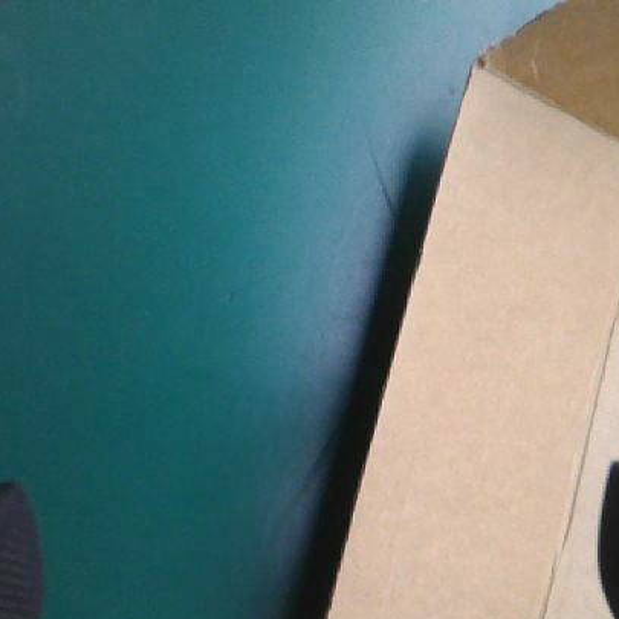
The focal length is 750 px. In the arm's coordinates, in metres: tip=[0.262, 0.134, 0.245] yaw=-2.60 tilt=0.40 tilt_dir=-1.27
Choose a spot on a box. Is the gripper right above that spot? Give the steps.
Box: pixel (607, 306)
Spot straight below the gripper: (269, 422)
Gap right in the picture ~ 0.137 m
Gap up in the picture ~ 0.043 m
Picture right, in the arm's axes = (cos(yaw), sin(yaw)) = (cos(-2.60), sin(-2.60)) = (-0.857, -0.516)
Picture up, in the arm's axes = (-sin(yaw), cos(yaw)) = (0.516, -0.857)
Move = gap right * picture right + gap up * picture up = 0.137 * (-0.857, -0.516) + 0.043 * (0.516, -0.857) = (-0.095, -0.108) m
New position = tip + move = (0.262, 0.134) + (-0.095, -0.108) = (0.167, 0.026) m
Distance to move = sqrt((-0.095)**2 + (-0.108)**2) = 0.144 m
Lined up (within 0.02 m)? 0.144 >= 0.02, so no
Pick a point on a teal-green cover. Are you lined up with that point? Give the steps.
Teal-green cover: pixel (127, 321)
Spot straight below the gripper: (269, 422)
Gap right in the picture ~ -0.054 m
Gap up in the picture ~ 0.041 m
Picture right, in the arm's axes = (cos(yaw), sin(yaw)) = (cos(-2.60), sin(-2.60)) = (-0.857, -0.516)
Picture up, in the arm's axes = (-sin(yaw), cos(yaw)) = (0.516, -0.857)
Move = gap right * picture right + gap up * picture up = -0.054 * (-0.857, -0.516) + 0.041 * (0.516, -0.857) = (0.067, -0.007) m
New position = tip + move = (0.262, 0.134) + (0.067, -0.007) = (0.329, 0.127) m
Distance to move = sqrt(0.067**2 + (-0.007)**2) = 0.067 m
Lined up (within 0.02 m)? 0.067 >= 0.02, so no
